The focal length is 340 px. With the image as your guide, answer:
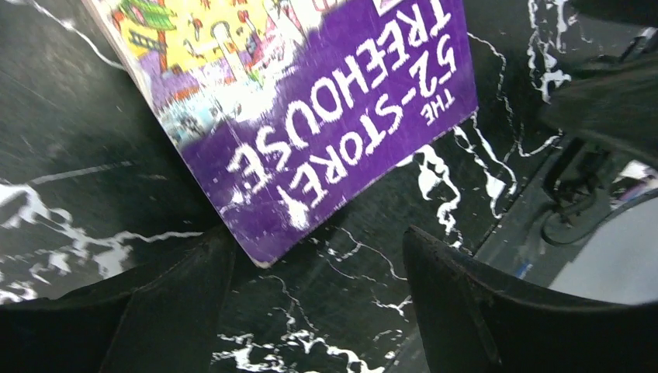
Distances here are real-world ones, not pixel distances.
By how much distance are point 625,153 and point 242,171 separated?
0.12 metres

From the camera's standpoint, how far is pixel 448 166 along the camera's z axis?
0.20 metres

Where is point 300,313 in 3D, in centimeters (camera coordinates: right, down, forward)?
(-1.2, 6.8, 18.5)

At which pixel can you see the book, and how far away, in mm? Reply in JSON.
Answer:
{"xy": [310, 116], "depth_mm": 123}

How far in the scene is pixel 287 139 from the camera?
0.12 metres

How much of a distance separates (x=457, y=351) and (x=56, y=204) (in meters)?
0.14

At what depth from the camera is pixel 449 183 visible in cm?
20.4

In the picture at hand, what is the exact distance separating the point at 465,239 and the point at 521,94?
0.326ft

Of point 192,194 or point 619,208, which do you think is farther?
point 619,208

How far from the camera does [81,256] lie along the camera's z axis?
0.13 m

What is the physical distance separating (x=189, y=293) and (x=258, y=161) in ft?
0.16

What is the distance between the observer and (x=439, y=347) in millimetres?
103

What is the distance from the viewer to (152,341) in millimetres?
78

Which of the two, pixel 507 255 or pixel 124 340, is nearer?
pixel 124 340

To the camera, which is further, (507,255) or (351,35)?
(507,255)

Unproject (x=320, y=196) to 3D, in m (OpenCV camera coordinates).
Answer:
(-0.001, 0.003, 0.131)

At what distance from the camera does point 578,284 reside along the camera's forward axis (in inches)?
13.27

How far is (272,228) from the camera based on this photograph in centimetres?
12.3
